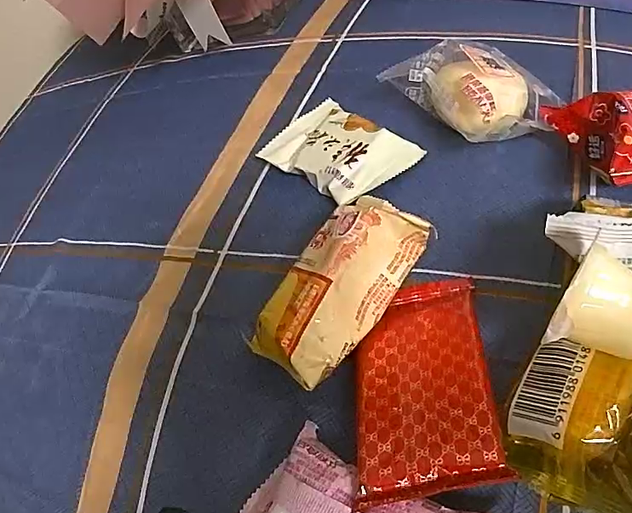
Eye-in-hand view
How far is the surface at column 440, row 177 from me, looking through this camera? [meters] 0.296 meters.
At what distance from the camera does the surface at column 43, row 273 appear? [meters] 0.367 meters.
The surface at column 97, row 256 is less than 0.7 meters from camera, true? Yes.
Estimate the true distance between the surface at column 66, row 388 and the surface at column 97, row 256. [meters] 0.098 meters.
what's the real distance the surface at column 514, row 263 to the surface at column 43, row 273
[meters] 0.331 meters.
Which is further off, the surface at column 605, row 65 or the surface at column 514, row 263? The surface at column 605, row 65.
What distance is the surface at column 321, row 266 from the camera at? [meters] 0.229 meters.
Can you tell if the surface at column 66, row 388 is more than 0.2 meters away from the camera? Yes.
